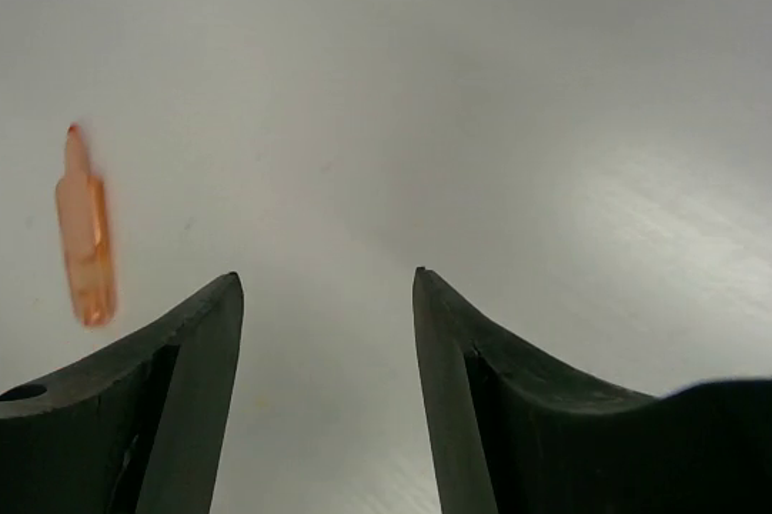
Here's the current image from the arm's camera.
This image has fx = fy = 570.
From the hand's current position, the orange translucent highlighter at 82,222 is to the left.
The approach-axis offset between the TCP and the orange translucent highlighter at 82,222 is 0.111 meters.
